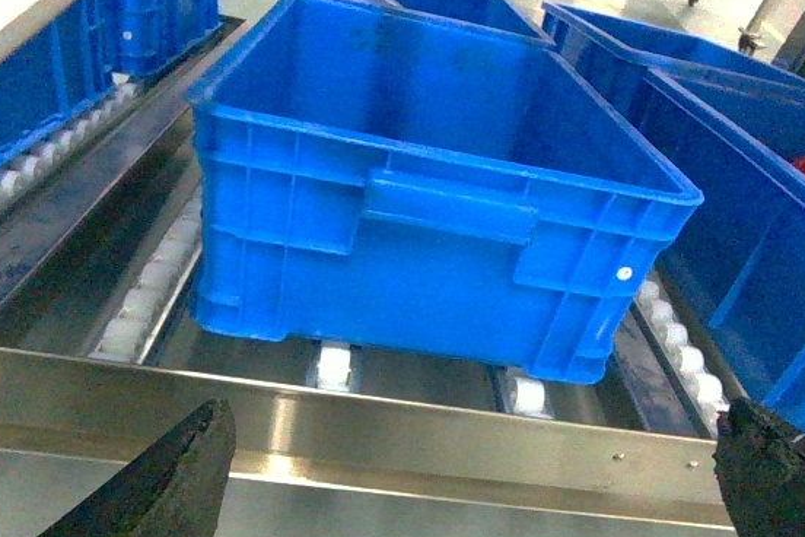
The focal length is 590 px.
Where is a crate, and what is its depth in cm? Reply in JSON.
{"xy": [406, 199], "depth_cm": 33.5}
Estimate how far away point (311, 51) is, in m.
0.707
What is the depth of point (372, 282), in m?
0.388
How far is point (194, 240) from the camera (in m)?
0.570
